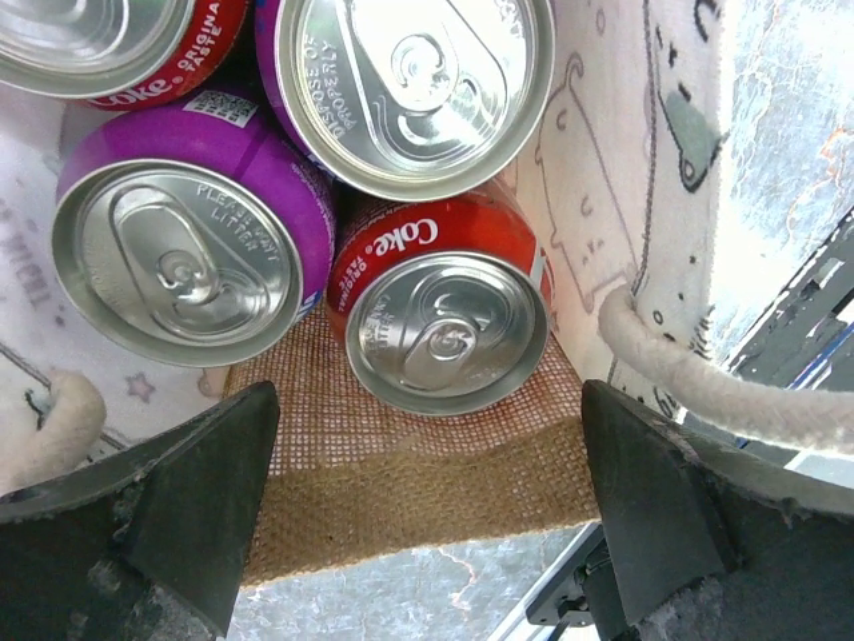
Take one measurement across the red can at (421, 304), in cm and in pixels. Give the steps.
Physical size ≈ 6.0 cm
Endpoints: (329, 317), (551, 286)
Size in pixels = √((551 - 329)² + (317 - 286)²) = 224 px
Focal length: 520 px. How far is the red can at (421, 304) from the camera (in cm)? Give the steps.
Distance from the camera = focal length · physical size / size in pixels = 520 · 6.0 / 224 = 13.9 cm
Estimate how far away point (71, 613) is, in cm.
6.6
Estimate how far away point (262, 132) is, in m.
0.114
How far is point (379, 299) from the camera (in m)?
0.129
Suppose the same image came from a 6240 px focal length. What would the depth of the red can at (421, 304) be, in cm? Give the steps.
Distance from the camera = focal length · physical size / size in pixels = 6240 · 6.0 / 224 = 167.1 cm
